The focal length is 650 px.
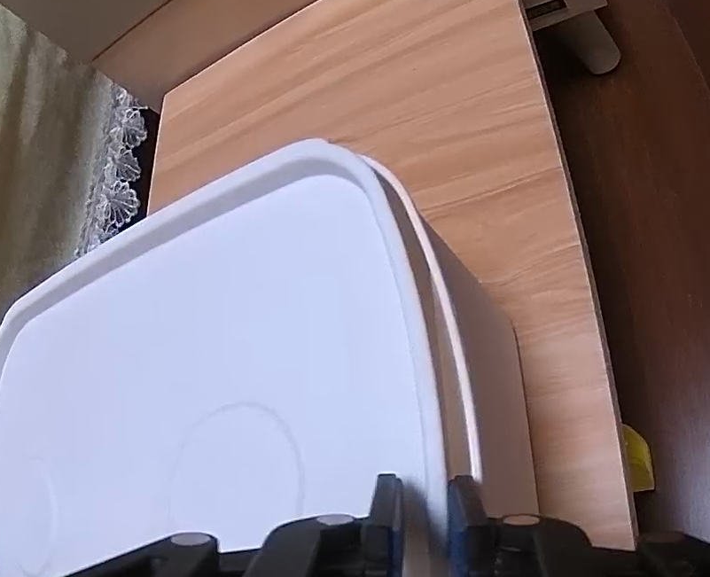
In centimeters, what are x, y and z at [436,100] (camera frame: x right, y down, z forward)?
(4.4, -10.5, 35.6)

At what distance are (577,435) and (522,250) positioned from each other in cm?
9.0

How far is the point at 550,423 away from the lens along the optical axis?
0.862ft

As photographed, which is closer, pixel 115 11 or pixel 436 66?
pixel 436 66

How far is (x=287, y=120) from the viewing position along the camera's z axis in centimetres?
42.4

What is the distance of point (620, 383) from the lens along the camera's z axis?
0.434 metres

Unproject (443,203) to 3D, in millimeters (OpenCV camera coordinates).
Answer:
(45, -44, 331)

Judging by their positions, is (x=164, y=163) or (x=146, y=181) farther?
(x=146, y=181)

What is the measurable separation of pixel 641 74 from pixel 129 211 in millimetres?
522

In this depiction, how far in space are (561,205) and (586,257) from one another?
0.028 m

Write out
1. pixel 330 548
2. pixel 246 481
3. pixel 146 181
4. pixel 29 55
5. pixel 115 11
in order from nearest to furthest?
pixel 330 548 < pixel 246 481 < pixel 115 11 < pixel 29 55 < pixel 146 181

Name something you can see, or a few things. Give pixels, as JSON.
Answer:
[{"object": "lid", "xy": [203, 329]}, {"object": "white box", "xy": [490, 363]}]

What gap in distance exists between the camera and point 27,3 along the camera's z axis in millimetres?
441

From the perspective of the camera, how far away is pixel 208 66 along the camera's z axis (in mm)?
511

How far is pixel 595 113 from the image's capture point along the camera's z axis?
53.2 centimetres

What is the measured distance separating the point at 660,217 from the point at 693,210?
27mm

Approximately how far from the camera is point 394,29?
0.399m

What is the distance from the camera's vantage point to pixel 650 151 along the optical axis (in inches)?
19.23
